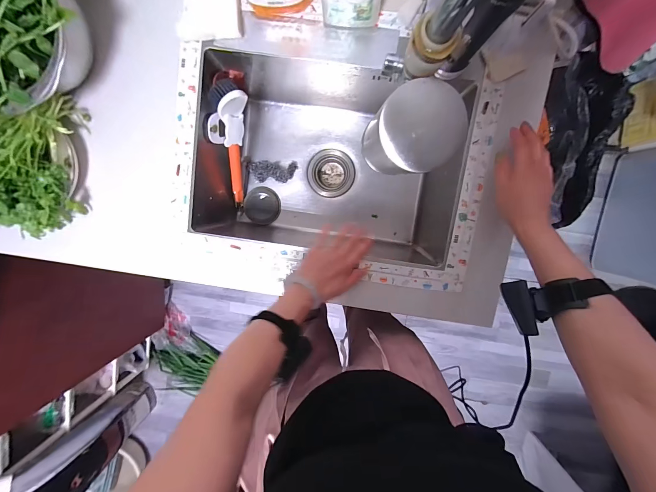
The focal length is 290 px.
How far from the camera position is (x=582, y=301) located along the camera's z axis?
32.3cm

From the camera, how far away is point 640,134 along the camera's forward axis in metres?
1.02

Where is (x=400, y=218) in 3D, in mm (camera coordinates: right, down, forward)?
(169, -64, 678)

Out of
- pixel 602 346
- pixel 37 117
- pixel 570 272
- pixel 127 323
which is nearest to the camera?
pixel 602 346

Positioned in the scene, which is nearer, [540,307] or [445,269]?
[540,307]

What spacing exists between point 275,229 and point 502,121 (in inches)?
19.90

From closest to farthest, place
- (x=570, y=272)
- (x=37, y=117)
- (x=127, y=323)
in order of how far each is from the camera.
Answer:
(x=570, y=272), (x=37, y=117), (x=127, y=323)

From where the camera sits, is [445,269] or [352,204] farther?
[352,204]

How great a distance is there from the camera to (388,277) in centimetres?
51.4

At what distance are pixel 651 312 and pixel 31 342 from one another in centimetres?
218.4

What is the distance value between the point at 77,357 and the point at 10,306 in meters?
0.25

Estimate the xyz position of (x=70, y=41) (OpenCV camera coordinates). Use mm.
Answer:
(-364, -289, 410)

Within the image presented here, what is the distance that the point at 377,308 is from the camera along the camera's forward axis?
0.52 metres

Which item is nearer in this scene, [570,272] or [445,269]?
[570,272]

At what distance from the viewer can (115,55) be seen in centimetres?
49.6

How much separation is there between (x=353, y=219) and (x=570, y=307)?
44.9 centimetres

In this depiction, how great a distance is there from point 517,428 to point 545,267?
1.47 m

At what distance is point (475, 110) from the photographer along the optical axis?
0.47 m

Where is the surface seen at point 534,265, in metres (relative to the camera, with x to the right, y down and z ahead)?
(0.273, 0.026, 0.385)

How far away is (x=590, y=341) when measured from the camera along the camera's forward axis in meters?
0.30

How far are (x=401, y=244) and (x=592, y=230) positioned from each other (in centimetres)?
102.5

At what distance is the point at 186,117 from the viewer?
0.49 m

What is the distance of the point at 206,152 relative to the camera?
544 millimetres
